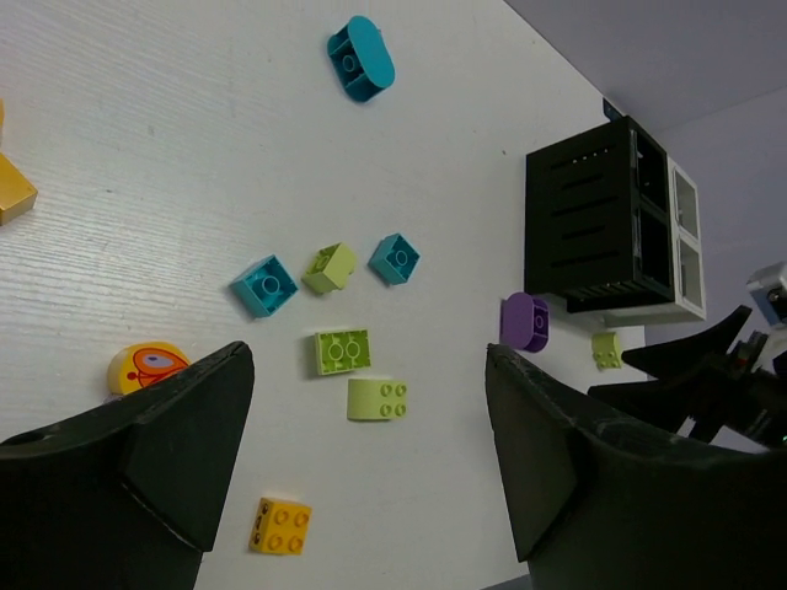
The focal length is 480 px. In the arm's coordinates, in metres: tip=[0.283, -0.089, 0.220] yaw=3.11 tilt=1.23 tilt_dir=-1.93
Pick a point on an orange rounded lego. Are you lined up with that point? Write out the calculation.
Orange rounded lego: at (140, 365)
Going straight down, the gripper lands at: (154, 378)
Gap right in the image ≈ -0.017 m
Gap up in the image ≈ 0.005 m
Image right, in the arm's axes = (cos(yaw), sin(yaw)) = (cos(3.11), sin(3.11)) = (-1.000, 0.032)
Image up, in the arm's axes = (-sin(yaw), cos(yaw)) = (-0.032, -1.000)
Move = gap right * image right + gap up * image up = -0.017 * (-1.000, 0.032) + 0.005 * (-0.032, -1.000) = (0.017, -0.006) m
Target = tip + move = (0.283, -0.089) + (0.017, -0.006) = (0.300, -0.095) m
Length of the move = sqrt(0.017^2 + (-0.006)^2) = 0.018 m
Lined up (within 0.02 m)? 0.018 < 0.02, so yes
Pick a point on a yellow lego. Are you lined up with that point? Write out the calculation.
Yellow lego: at (279, 529)
Going straight down, the gripper lands at: (154, 378)
Gap right in the image ≈ 0.085 m
Gap up in the image ≈ -0.098 m
Image right, in the arm's axes = (cos(yaw), sin(yaw)) = (cos(3.11), sin(3.11)) = (-1.000, 0.032)
Image up, in the arm's axes = (-sin(yaw), cos(yaw)) = (-0.032, -1.000)
Move = gap right * image right + gap up * image up = 0.085 * (-1.000, 0.032) + (-0.098) * (-0.032, -1.000) = (-0.082, 0.101) m
Target = tip + move = (0.283, -0.089) + (-0.082, 0.101) = (0.201, 0.012) m
Length of the move = sqrt((-0.082)^2 + 0.101^2) = 0.130 m
Lined up (within 0.02 m)? 0.130 >= 0.02, so no
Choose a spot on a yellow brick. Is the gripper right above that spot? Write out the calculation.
Yellow brick: at (20, 193)
Going straight down, the gripper lands at: (154, 378)
Gap right in the image ≈ -0.084 m
Gap up in the image ≈ 0.088 m
Image right, in the arm's axes = (cos(yaw), sin(yaw)) = (cos(3.11), sin(3.11)) = (-1.000, 0.032)
Image up, in the arm's axes = (-sin(yaw), cos(yaw)) = (-0.032, -1.000)
Move = gap right * image right + gap up * image up = -0.084 * (-1.000, 0.032) + 0.088 * (-0.032, -1.000) = (0.081, -0.091) m
Target = tip + move = (0.283, -0.089) + (0.081, -0.091) = (0.364, -0.180) m
Length of the move = sqrt(0.081^2 + (-0.091)^2) = 0.122 m
Lined up (within 0.02 m)? 0.122 >= 0.02, so no
